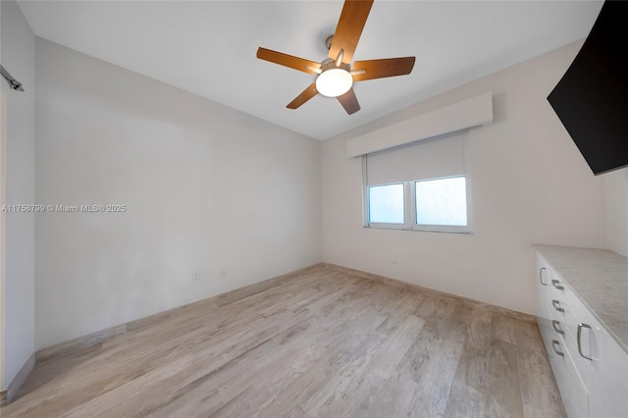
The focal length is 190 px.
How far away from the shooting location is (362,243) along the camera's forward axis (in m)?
3.27

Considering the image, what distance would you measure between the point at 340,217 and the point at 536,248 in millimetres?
2401

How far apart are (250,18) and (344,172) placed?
8.06 feet

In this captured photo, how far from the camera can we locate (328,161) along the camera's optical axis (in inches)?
150

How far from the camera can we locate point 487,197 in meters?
2.13

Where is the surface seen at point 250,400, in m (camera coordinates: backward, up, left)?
(-1.18, -1.18, 0.39)

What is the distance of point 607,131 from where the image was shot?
1027 millimetres

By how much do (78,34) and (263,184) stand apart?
2.10 meters

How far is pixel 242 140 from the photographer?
2.76 metres

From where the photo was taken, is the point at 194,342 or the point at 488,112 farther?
the point at 488,112

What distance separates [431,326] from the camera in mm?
1864

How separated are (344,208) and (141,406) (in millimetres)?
3115

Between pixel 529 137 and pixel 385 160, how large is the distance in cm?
151

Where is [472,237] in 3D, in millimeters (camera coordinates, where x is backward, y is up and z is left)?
(-2229, -336, -1842)

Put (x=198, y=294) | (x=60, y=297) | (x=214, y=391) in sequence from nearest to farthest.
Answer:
1. (x=214, y=391)
2. (x=60, y=297)
3. (x=198, y=294)

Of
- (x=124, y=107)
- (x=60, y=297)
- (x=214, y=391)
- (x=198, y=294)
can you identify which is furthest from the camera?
(x=198, y=294)

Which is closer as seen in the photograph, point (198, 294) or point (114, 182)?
point (114, 182)

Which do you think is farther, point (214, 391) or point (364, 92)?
point (364, 92)

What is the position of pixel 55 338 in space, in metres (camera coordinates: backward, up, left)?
(-1.57, -1.05, 2.11)

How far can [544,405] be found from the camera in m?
1.11

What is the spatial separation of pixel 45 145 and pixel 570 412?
12.7ft

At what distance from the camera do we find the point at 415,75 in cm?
207

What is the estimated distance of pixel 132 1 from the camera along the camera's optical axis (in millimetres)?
1322
